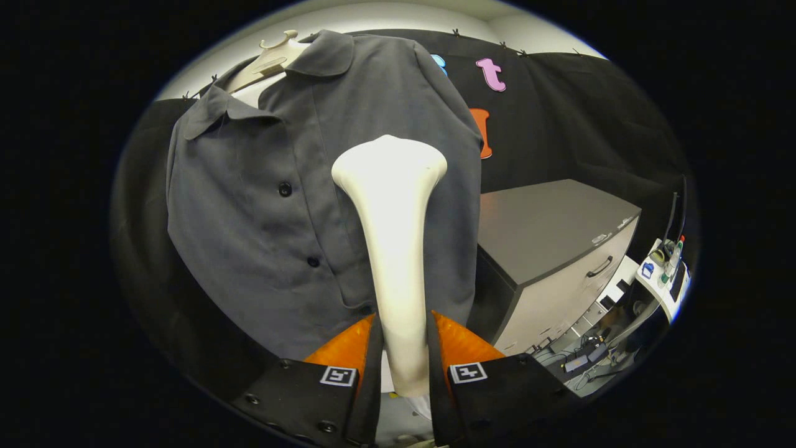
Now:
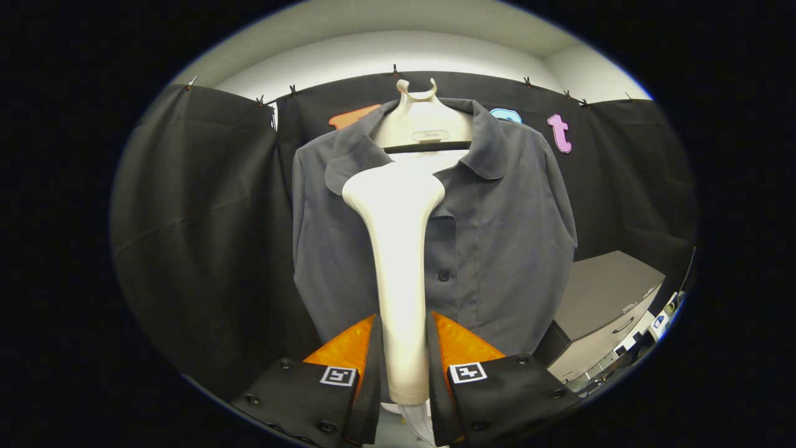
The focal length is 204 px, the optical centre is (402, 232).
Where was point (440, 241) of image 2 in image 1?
[272, 153]
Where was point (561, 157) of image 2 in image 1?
[492, 94]
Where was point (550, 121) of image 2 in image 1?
[479, 63]
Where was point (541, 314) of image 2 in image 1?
[458, 241]
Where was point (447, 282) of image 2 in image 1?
[289, 200]
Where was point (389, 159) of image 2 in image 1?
[228, 95]
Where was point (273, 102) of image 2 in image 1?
[197, 94]
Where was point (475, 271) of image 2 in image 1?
[322, 181]
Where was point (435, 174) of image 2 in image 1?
[266, 91]
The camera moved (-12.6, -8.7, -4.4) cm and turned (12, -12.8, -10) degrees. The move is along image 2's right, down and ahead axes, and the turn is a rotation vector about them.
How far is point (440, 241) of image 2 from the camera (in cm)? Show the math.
Match in image 1: (272, 153)
Lens distortion: too large to triangulate
Estimated depth ≈ 25.0 cm
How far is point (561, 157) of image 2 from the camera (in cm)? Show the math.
Match in image 1: (492, 94)
Lens distortion: too large to triangulate
Estimated depth ≈ 88.3 cm
